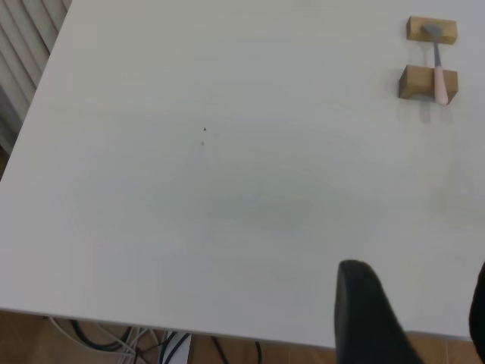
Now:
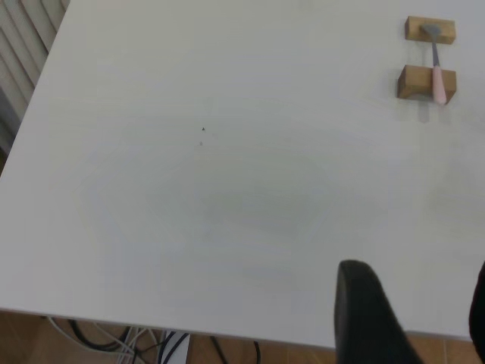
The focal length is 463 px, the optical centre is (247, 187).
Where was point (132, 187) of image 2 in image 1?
[133, 188]
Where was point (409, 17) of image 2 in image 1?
[411, 17]
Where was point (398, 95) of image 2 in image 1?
[399, 96]
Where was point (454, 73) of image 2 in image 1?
[455, 73]
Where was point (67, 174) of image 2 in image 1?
[68, 175]
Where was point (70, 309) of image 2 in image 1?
[70, 309]
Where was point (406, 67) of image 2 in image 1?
[408, 67]
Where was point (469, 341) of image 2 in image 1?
[469, 341]
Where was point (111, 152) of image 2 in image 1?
[111, 152]
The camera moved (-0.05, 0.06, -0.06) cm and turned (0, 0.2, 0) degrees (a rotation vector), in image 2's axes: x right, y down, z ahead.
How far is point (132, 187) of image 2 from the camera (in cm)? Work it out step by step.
In image 1: (133, 188)
Lens distortion: small
Corrected for the turn = (133, 188) rotated by (0, -0.2, 0) degrees = (131, 188)
Parallax in x = 131 - 132 = -1 px, too small to triangulate
Depth ~ 52.0 cm
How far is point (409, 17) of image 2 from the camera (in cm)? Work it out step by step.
In image 1: (411, 17)
Lens distortion: small
Corrected for the turn = (411, 17) rotated by (0, -0.2, 0) degrees = (409, 17)
Parallax in x = 409 - 409 = 0 px, too small to triangulate
Depth ~ 63.2 cm
